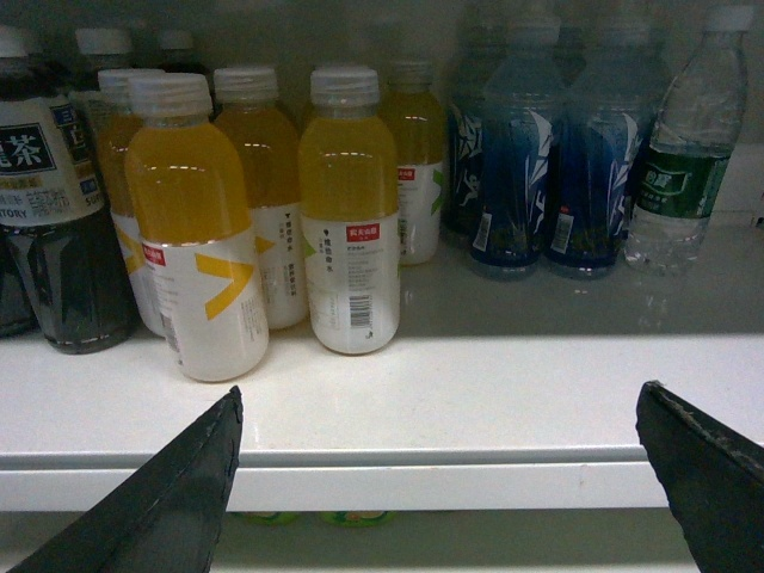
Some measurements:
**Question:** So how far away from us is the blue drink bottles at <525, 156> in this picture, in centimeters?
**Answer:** about 40.1 centimeters

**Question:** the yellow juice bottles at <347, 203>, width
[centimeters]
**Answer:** about 6.3 centimeters

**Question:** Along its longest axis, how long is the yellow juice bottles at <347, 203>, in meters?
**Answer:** about 0.187 meters

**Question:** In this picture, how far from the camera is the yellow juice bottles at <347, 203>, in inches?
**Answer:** about 11.6 inches

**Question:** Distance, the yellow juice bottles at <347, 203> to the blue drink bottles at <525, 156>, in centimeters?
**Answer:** about 18.5 centimeters

